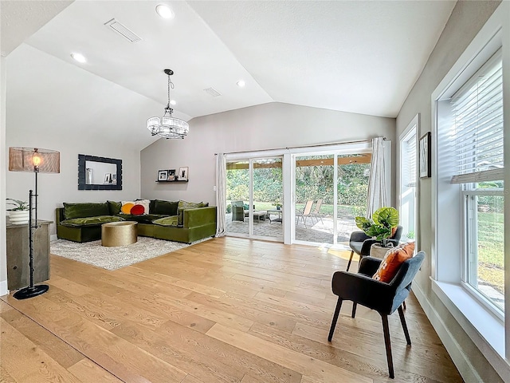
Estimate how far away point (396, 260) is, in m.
1.522
